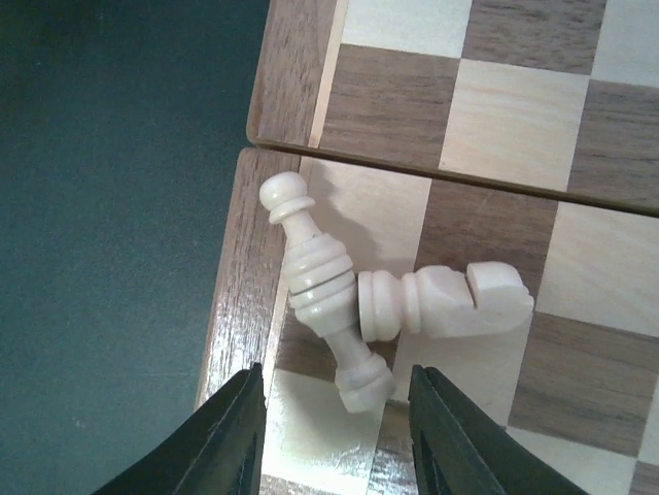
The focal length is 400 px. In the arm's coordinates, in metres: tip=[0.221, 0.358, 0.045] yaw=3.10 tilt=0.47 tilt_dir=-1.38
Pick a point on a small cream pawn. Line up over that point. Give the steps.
Small cream pawn: at (316, 267)
Where the gripper would land: (337, 387)
Offset right in the image: about -0.004 m
Offset up in the image: about 0.029 m
Image right, in the arm's axes = (cos(yaw), sin(yaw)) = (cos(3.10), sin(3.10)) = (-0.999, 0.042)
Image up, in the arm's axes = (-sin(yaw), cos(yaw)) = (-0.042, -0.999)
Move = offset right * image right + offset up * image up = -0.004 * (-0.999, 0.042) + 0.029 * (-0.042, -0.999) = (0.003, -0.029) m
Goal = tip + move = (0.221, 0.358) + (0.003, -0.029) = (0.224, 0.329) m
Distance to move = sqrt(0.003^2 + (-0.029)^2) = 0.029 m
Lined up before moving (within 0.02 m)? 0.029 >= 0.02, so no
